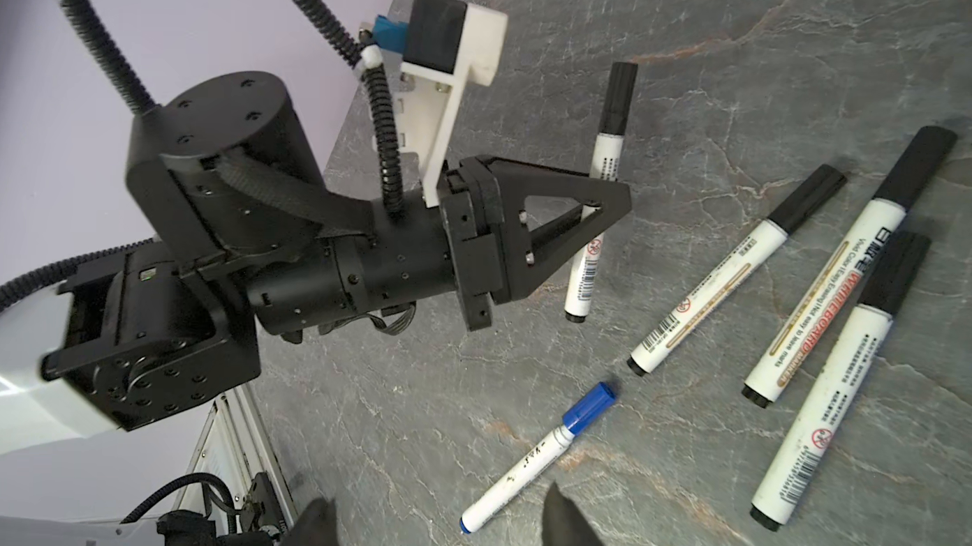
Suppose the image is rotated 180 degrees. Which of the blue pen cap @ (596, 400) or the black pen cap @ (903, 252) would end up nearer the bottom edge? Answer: the black pen cap
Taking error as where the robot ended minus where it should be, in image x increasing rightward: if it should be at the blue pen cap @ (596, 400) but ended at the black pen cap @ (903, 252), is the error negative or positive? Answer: positive
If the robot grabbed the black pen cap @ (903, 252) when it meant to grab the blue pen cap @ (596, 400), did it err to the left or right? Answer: right
